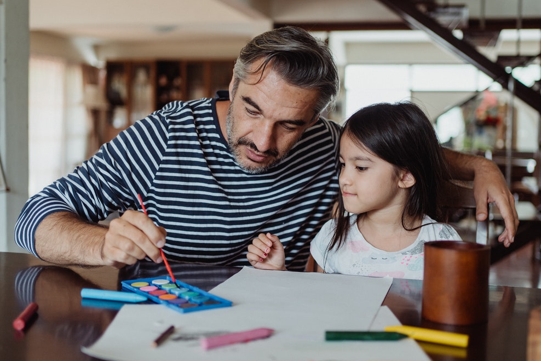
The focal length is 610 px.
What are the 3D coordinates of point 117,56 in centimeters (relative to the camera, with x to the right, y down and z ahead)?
(-256, -208, 1032)

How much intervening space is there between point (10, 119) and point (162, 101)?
6.73 m

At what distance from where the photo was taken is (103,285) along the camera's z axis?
3.49 ft

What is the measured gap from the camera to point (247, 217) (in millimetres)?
1599

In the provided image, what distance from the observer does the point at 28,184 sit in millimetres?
3540

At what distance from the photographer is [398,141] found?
152 cm

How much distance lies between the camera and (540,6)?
258 inches

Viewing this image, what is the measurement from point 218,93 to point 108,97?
889cm

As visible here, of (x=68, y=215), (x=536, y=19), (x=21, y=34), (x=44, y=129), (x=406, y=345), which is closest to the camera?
(x=406, y=345)

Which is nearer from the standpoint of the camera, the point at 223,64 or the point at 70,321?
the point at 70,321

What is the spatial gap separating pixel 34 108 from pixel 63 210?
8.27 metres

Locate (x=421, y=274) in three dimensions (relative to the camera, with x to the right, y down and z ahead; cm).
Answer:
(36, 22, 144)

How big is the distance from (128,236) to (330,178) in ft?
2.72

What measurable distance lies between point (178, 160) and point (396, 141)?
0.56 metres

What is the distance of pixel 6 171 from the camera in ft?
11.0

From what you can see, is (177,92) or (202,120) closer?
(202,120)

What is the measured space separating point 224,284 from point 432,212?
75 cm

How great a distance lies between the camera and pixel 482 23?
5.46 m

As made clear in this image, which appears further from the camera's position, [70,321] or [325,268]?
[325,268]

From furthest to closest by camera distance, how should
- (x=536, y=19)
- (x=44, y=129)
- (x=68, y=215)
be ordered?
(x=44, y=129) → (x=536, y=19) → (x=68, y=215)

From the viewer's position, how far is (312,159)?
1.73 m

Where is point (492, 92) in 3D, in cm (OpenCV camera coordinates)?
(383, -151, 1037)

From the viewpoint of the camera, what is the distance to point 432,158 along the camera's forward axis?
155cm
